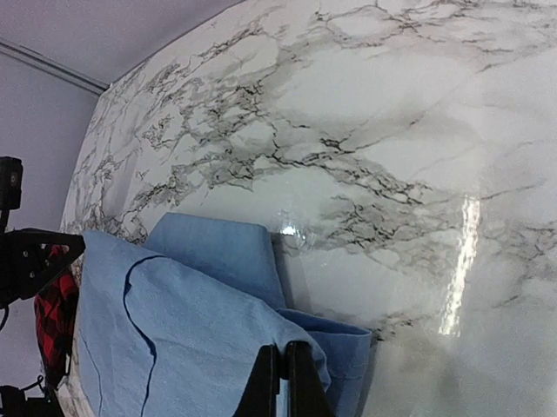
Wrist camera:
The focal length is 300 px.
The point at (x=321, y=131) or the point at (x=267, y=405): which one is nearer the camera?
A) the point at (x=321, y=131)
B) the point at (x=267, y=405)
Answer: B
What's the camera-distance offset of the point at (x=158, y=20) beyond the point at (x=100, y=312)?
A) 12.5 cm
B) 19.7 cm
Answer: A
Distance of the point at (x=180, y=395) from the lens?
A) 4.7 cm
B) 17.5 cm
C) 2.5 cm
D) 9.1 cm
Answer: B
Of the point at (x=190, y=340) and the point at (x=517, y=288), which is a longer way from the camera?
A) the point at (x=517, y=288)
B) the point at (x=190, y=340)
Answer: B
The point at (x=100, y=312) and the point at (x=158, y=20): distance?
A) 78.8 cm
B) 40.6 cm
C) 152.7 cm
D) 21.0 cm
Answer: B
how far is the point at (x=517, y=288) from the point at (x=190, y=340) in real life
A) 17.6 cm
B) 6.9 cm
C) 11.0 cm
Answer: A
